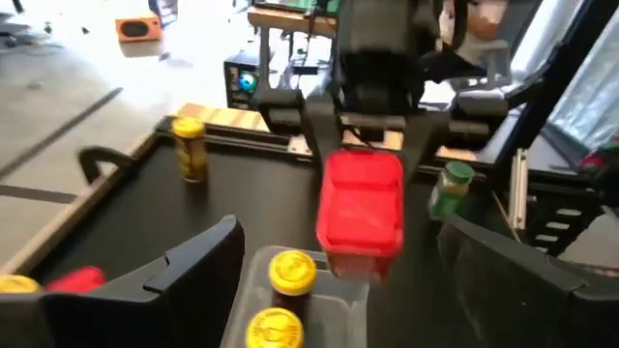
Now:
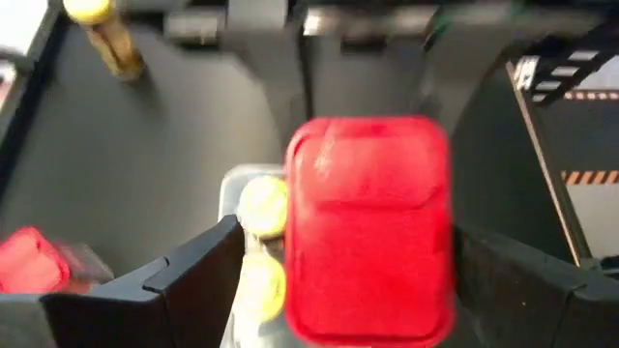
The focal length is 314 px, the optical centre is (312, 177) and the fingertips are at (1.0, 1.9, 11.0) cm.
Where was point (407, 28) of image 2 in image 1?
[393, 124]
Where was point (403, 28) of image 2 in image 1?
[392, 124]
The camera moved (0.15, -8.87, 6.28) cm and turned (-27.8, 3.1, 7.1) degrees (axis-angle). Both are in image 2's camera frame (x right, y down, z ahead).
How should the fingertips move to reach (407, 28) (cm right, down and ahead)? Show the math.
In image 1: (393, 124)
Lens distortion: small
With the camera's turn undone = (393, 124) rotated by (27.8, -3.1, -7.1) degrees = (373, -73)
Disparity in y = -73 - 28 = -101 px
Pixels from centre = -73 - 177 = -250 px
Depth = (focal length * move down - pixels from centre * move ahead) / disparity = (314 * (-8.87) - (-250) * 6.28) / (-101) = (-2785.18 - (-1570)) / (-101) = -1215.18 / (-101) = 12.0 cm
Right of the camera = (x - centre x) * depth / focal length = (407 - 312) * 12.0 / 314 = 3.6 cm
Down from the camera = (y - centre y) * depth / focal length = (28 - 177) * 12.0 / 314 = -5.7 cm
From the fingertips = (right, down, depth) - fingertips = (3.6, -5.7, 12.0) - (1.0, 1.9, 11.0) = (2.6, -7.6, 1.0) cm
Between the fingers? no
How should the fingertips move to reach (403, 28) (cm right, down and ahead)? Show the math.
In image 1: (392, 124)
Lens distortion: small
With the camera's turn undone = (392, 124) rotated by (27.8, -3.1, -7.1) degrees = (371, -72)
Disparity in y = -72 - 28 = -100 px
Pixels from centre = -72 - 177 = -249 px
Depth = (focal length * move down - pixels from centre * move ahead) / disparity = (314 * (-8.87) - (-249) * 6.28) / (-100) = (-2785.18 - (-1563.72)) / (-100) = -1221.46 / (-100) = 12.2 cm
Right of the camera = (x - centre x) * depth / focal length = (403 - 312) * 12.2 / 314 = 3.5 cm
Down from the camera = (y - centre y) * depth / focal length = (28 - 177) * 12.2 / 314 = -5.8 cm
From the fingertips = (right, down, depth) - fingertips = (3.5, -5.8, 12.2) - (1.0, 1.9, 11.0) = (2.5, -7.7, 1.2) cm
Between the fingers? no
